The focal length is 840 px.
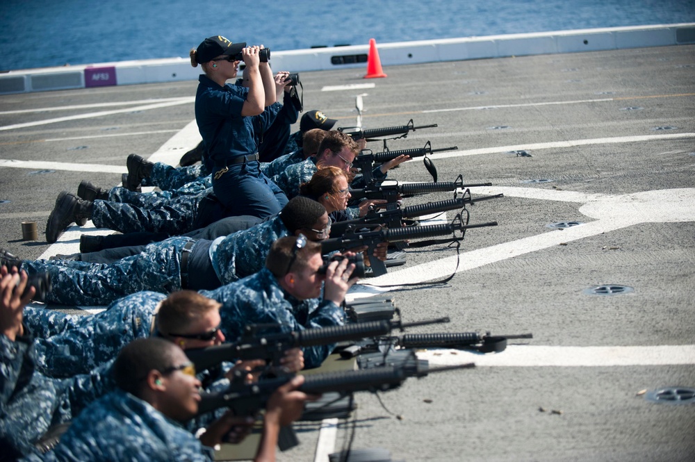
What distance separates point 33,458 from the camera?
3949mm

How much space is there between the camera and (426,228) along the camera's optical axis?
253 inches

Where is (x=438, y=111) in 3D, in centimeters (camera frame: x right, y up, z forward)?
(179, 236, 1659)

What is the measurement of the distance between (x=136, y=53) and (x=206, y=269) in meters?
74.2

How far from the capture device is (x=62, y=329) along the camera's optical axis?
5746 millimetres

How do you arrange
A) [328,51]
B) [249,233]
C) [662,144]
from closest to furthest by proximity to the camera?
1. [249,233]
2. [662,144]
3. [328,51]

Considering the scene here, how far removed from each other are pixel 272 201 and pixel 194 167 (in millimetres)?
2577

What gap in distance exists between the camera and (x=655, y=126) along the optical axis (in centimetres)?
1355

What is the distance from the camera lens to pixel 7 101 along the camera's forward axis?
2275cm

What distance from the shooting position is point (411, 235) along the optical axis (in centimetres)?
647

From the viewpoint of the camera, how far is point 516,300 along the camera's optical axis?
6.76 m

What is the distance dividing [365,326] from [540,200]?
5874mm

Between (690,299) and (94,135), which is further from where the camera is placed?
(94,135)

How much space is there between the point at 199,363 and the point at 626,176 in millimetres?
7727

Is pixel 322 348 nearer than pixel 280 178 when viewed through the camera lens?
Yes

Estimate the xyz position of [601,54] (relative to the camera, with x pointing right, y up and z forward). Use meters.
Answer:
(6.97, 4.84, 23.08)

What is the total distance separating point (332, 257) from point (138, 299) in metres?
1.28

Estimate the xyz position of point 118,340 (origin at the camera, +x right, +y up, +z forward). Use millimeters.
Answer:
(-1440, -690, 5289)

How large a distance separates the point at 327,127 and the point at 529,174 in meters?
2.91

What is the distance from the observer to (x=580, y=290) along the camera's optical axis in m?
6.91

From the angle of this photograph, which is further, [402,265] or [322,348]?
[402,265]

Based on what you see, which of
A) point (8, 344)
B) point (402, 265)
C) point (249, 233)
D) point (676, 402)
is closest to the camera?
point (8, 344)

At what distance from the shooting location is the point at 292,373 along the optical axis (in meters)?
4.14
